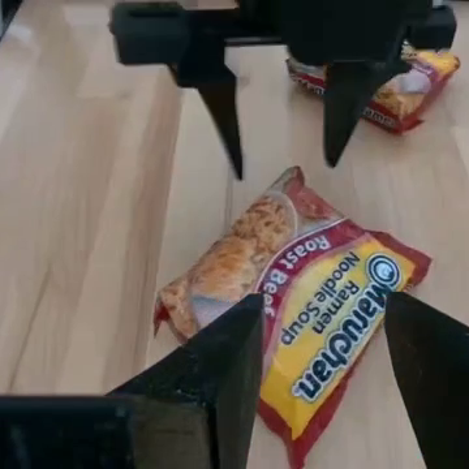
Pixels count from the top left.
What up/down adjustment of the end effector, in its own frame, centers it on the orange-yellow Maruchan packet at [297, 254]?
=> It's 3.6 cm down in the gripper's frame.
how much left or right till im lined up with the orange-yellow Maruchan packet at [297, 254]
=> My estimate is 0.3 cm left.
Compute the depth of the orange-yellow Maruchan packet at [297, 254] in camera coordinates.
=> I'd estimate 23.6 cm.
